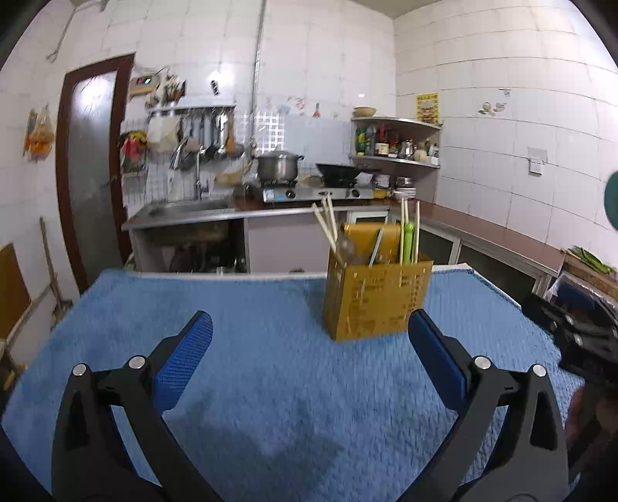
Depth comparison between the blue towel at pixel x=270, y=370 and the yellow perforated utensil holder at pixel x=376, y=301: which is farther?
yellow perforated utensil holder

quick q: the spot at pixel x=245, y=209 farther from cam than the green-handled utensil at pixel x=407, y=241? Reply YES or NO.
YES.

distance from camera to the spot at pixel x=227, y=411 in inches?
8.5

What's the distance between the spot at pixel x=260, y=123 and the yellow perforated utensil holder at pixel x=376, y=301 in inches?
61.0

What's the as-the-crow-flies distance from the green-handled utensil at pixel x=407, y=241 to the blue towel at pixel x=270, y=370 in inches?
11.7

Taking depth into account, what's the distance between the spot at pixel x=227, y=411 and the spot at pixel x=216, y=321 in inches?
7.0

